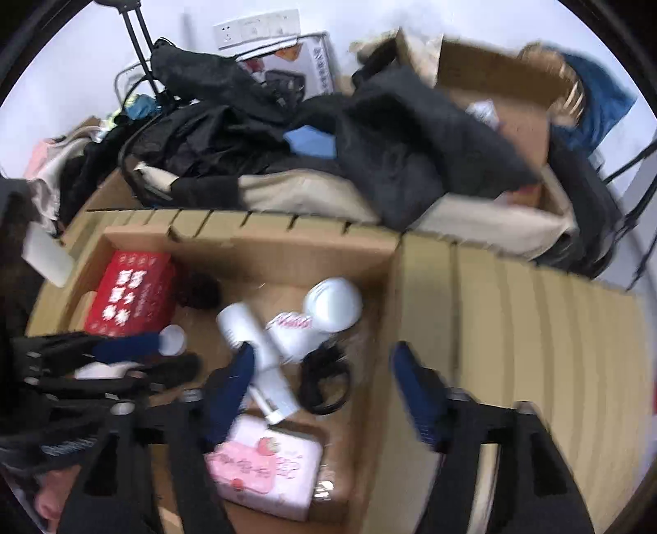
What depth does the camera see pixel (245, 446) at? Answer in a sentence. The camera is 13.9 centimeters from pixel (245, 446).
Camera distance of pixel (200, 337)? Tell me briefly. About 20.4 centimeters.
Tell me how far into the scene pixel (149, 141) sits, measured from the camera. Tell me briefly. 33.7 centimeters, roughly.
Check which of pixel (151, 155) and pixel (296, 189) is farther from the camera. Answer in a sentence. The more distant is pixel (151, 155).
What's the distance from my viewpoint to pixel (447, 198)? Answer in a sentence. I'd estimate 24.7 centimeters.
